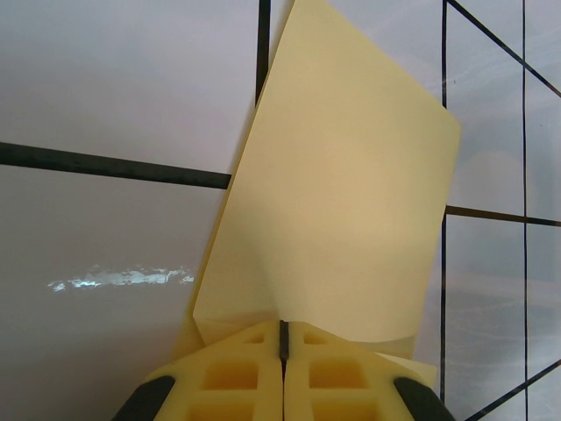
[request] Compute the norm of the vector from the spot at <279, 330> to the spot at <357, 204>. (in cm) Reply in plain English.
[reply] distance from the spot at <279, 330> to the spot at <357, 204> is roughly 5.3 centimetres
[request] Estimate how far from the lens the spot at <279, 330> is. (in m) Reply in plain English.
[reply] From the lens, the spot at <279, 330> is about 0.084 metres away.
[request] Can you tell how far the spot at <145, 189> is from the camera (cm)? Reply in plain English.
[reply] In camera coordinates, the spot at <145, 189> has a depth of 7.7 centimetres.
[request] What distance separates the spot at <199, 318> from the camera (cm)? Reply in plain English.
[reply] The camera is separated from the spot at <199, 318> by 8.4 centimetres.
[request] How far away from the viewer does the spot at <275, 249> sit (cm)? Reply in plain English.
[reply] Measured from the camera, the spot at <275, 249> is 9.7 centimetres away.
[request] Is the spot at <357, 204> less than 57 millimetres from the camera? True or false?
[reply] False.
